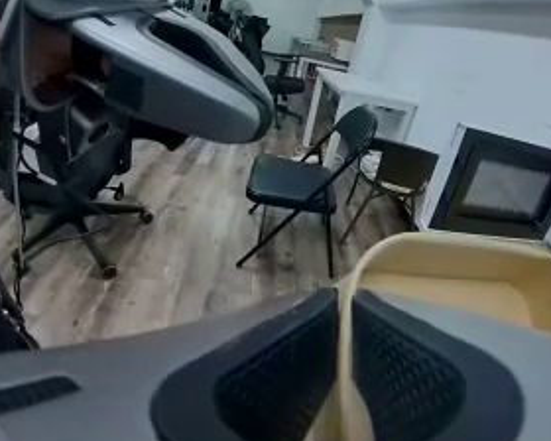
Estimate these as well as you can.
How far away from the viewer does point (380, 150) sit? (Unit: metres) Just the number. 1.32
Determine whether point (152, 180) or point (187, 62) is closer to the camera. point (187, 62)
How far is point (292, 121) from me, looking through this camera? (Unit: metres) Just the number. 3.33
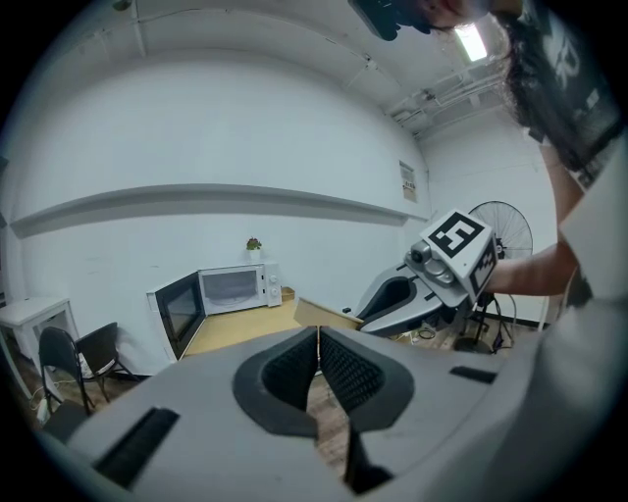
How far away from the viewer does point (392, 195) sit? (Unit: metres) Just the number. 1.56
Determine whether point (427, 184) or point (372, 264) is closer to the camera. point (372, 264)
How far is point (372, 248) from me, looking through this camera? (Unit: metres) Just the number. 1.62
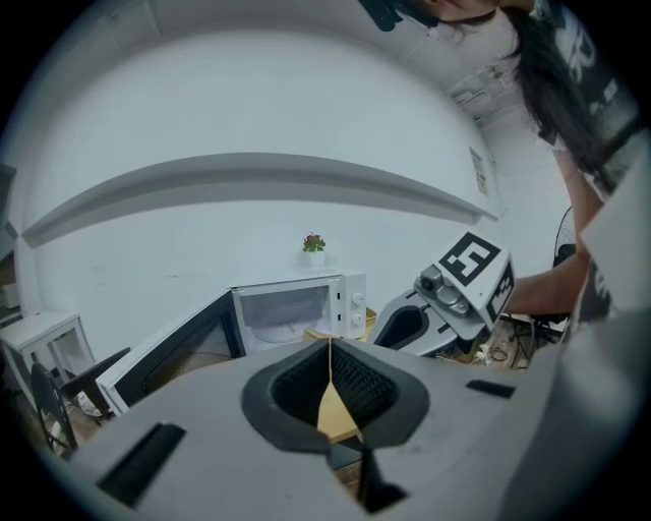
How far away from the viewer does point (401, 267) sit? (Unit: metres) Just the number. 1.00
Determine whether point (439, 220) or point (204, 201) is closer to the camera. point (204, 201)
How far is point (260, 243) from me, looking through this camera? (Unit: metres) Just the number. 0.71
